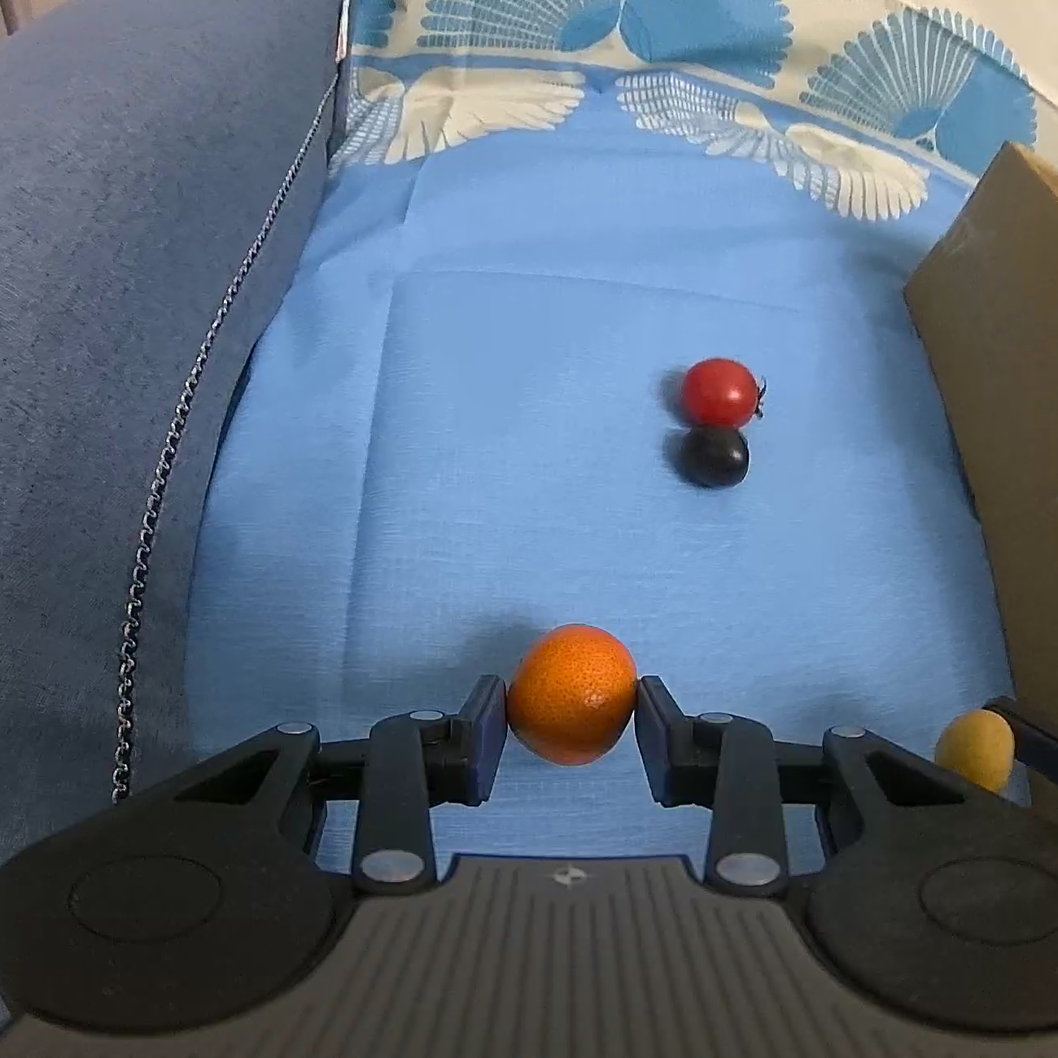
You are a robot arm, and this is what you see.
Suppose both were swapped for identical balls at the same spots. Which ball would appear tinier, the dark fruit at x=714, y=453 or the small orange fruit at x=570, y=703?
The dark fruit

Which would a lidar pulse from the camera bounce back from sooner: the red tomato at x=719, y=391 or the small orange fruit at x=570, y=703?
The small orange fruit

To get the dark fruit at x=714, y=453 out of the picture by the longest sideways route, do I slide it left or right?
Left

